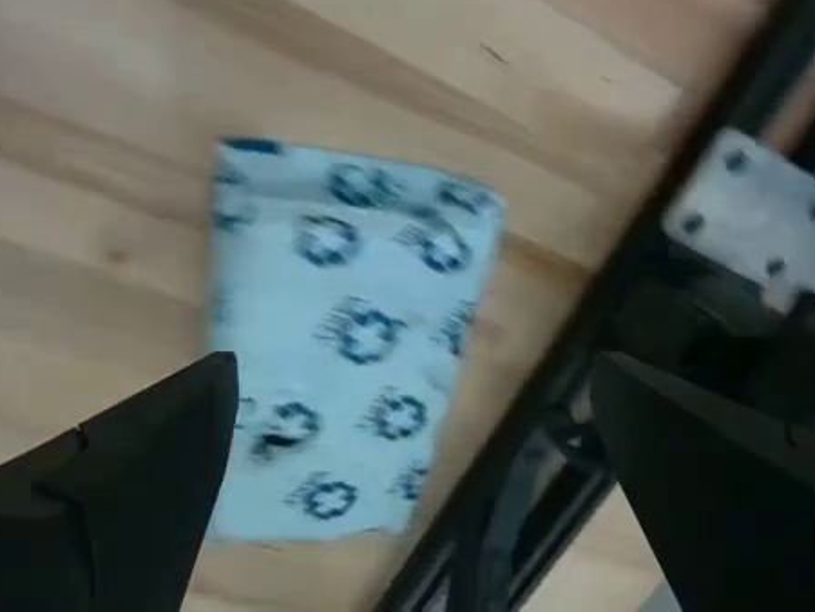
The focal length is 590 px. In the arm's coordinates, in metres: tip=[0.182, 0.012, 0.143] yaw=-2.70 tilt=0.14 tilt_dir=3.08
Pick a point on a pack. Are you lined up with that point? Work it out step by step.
Pack: at (341, 359)
Spot straight below the gripper: (363, 196)
Gap right in the picture ≈ -0.010 m
Gap up in the picture ≈ -0.062 m
Picture right, in the arm's axes = (cos(yaw), sin(yaw)) = (cos(-2.70), sin(-2.70)) = (-0.904, -0.427)
Picture up, in the arm's axes = (-sin(yaw), cos(yaw)) = (0.427, -0.904)
Move = gap right × picture right + gap up × picture up = -0.010 × (-0.904, -0.427) + (-0.062) × (0.427, -0.904) = (-0.017, 0.060) m
New position = tip + move = (0.182, 0.012) + (-0.017, 0.060) = (0.165, 0.072) m
Distance to move = √((-0.017)² + 0.060²) = 0.062 m
Lined up (within 0.02 m)? 0.062 ≥ 0.02, so no
